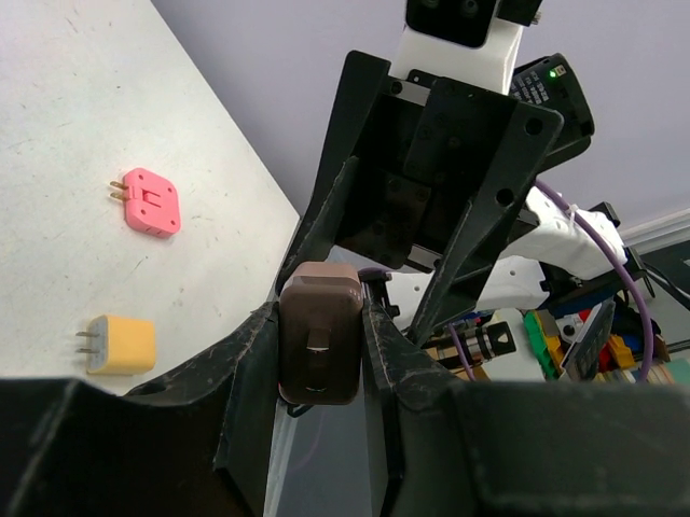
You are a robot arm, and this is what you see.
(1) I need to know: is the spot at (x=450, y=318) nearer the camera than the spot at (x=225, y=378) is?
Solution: no
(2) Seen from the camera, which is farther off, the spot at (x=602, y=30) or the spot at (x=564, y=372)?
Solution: spot at (x=564, y=372)
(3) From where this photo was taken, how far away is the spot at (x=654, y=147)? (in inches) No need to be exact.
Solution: 26
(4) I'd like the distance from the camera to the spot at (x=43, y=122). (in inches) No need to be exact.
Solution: 14
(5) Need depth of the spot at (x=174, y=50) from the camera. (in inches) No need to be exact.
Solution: 23
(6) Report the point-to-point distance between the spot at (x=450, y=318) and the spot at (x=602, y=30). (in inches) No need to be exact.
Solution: 24
